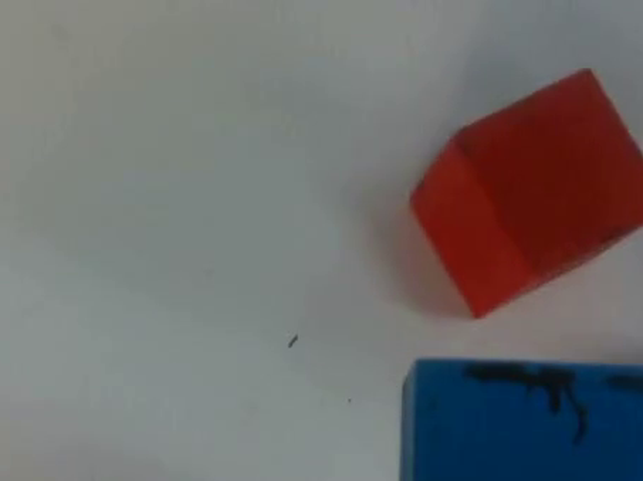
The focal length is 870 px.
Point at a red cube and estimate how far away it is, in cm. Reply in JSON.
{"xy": [547, 180], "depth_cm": 24.8}
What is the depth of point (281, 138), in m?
0.301
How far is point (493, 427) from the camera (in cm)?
10.0
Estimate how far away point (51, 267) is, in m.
0.288
